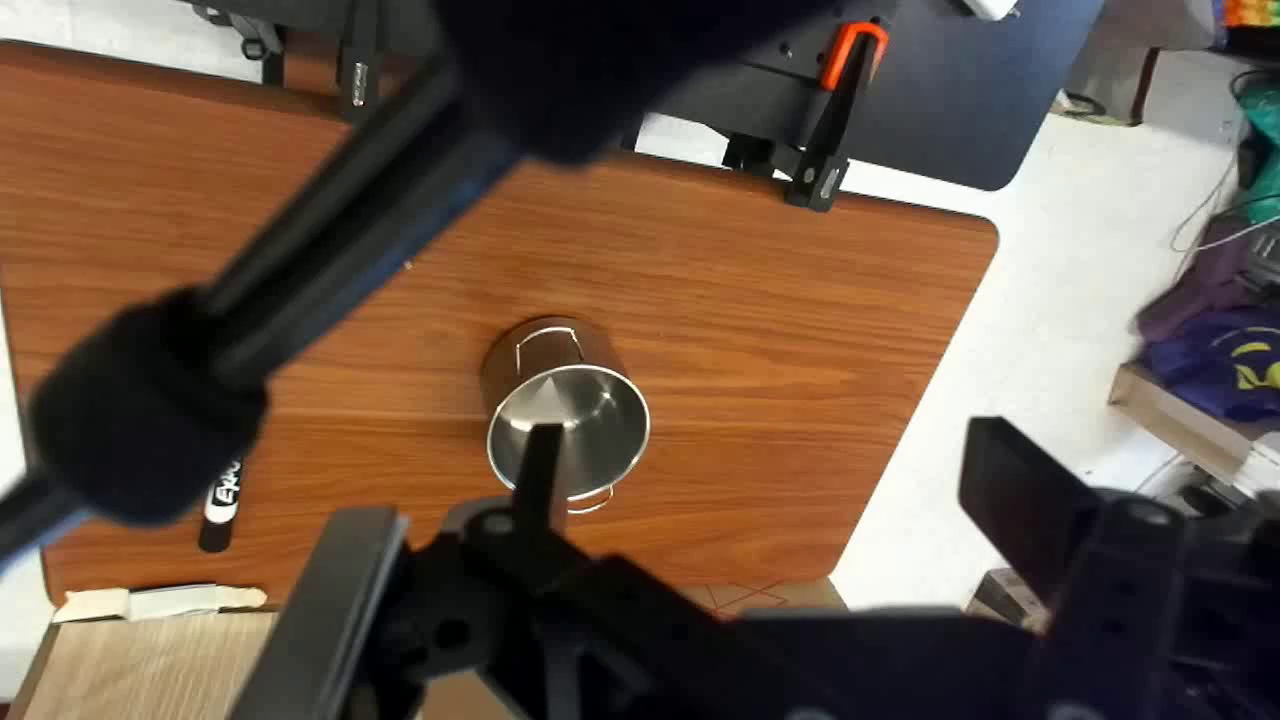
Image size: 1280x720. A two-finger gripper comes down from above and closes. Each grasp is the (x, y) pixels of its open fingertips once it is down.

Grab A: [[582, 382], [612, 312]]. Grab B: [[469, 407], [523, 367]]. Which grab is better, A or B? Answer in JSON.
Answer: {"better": "A", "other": "finger_hits_object"}

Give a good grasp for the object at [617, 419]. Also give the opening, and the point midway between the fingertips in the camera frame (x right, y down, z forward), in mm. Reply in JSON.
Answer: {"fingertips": [[567, 473], [645, 364]], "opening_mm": 89, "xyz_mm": [-22, 36, 453]}

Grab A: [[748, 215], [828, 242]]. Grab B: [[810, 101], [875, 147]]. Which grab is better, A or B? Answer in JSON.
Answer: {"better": "B", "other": "misses"}

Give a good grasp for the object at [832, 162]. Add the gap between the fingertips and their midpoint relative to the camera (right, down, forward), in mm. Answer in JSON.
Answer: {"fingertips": [[812, 127], [863, 139]], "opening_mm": 37, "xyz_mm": [116, -135, 431]}

